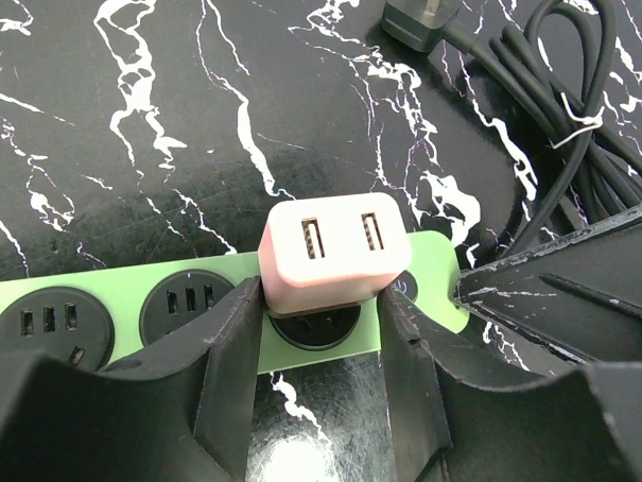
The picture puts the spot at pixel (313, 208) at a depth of 11.8 cm.
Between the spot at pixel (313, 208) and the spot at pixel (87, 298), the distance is 8.6 cm.
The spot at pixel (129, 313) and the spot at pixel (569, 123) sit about 24.4 cm from each other.
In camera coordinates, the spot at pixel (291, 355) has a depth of 15.7 cm.
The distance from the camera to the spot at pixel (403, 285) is 17.0 cm.
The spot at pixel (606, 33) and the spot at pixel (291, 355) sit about 23.6 cm from each other.
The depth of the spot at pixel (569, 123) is 23.1 cm.
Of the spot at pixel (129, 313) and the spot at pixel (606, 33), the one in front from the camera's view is the spot at pixel (129, 313).
